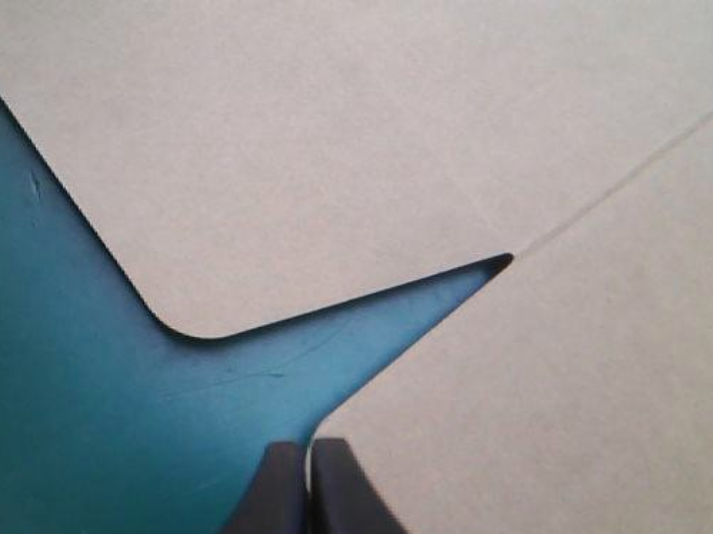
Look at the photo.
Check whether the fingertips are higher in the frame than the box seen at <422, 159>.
No.
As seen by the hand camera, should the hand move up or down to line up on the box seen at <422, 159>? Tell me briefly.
Up in the wrist-cam view.
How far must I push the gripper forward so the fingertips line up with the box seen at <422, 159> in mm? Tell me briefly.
Roughly 123 millimetres ahead of the tips.
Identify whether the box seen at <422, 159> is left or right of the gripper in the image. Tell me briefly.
Right, no doubt.
